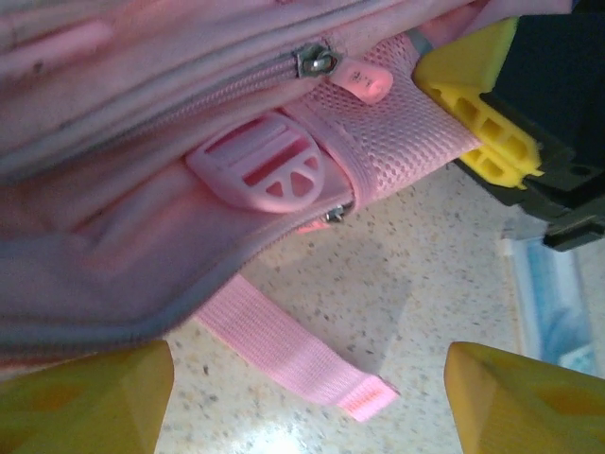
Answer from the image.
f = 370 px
The pink buckle at pixel (259, 170) appears at a camera distance of 4.0 inches.
Between the point at (409, 269) and the loose pink strap at pixel (294, 350), the one lying at greater depth is the point at (409, 269).
Along the camera's viewing axis, the point at (63, 284) is 3.3 inches out.
Looking through the camera, the point at (440, 308) is about 8.4 inches away.
The camera is separated from the point at (69, 62) by 3.3 inches.
In this image, the depth of the point at (141, 114) is roughly 3.7 inches.
Seen from the camera, the point at (305, 182) lies at a depth of 4.1 inches.
The point at (77, 264) appears at a camera distance of 3.4 inches.
